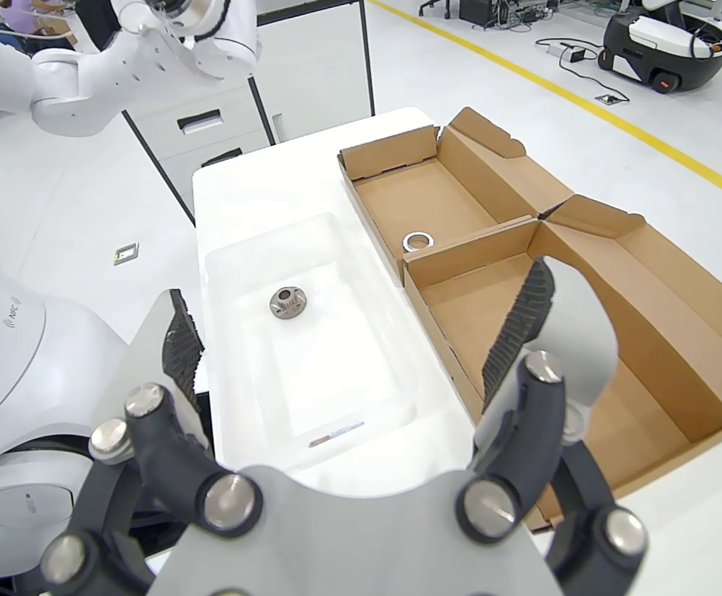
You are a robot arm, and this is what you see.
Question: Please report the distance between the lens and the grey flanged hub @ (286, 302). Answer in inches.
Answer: 20.1 inches

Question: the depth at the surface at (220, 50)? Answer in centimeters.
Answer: 38.7 centimeters

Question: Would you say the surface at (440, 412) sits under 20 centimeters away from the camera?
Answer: Nope

